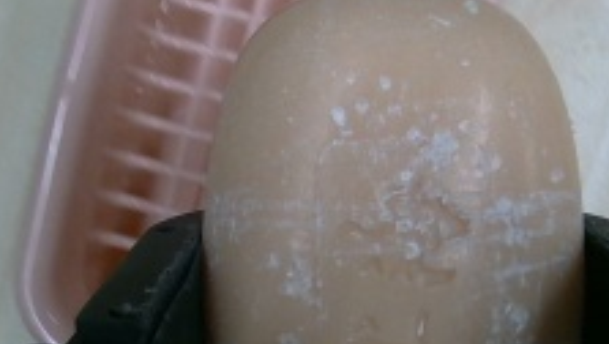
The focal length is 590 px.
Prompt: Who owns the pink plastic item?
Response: I can't tell from the photo.

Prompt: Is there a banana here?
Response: No, there's no banana.

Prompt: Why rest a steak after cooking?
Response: To help it keep its juices.

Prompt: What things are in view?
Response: A smooth tan bar-shaped object, black gripper fingers, and a pink ridged plastic tray on a pale surface.

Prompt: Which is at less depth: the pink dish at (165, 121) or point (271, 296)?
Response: Point (271, 296).

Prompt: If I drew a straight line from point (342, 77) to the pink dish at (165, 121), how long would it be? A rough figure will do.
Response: ~78 mm.

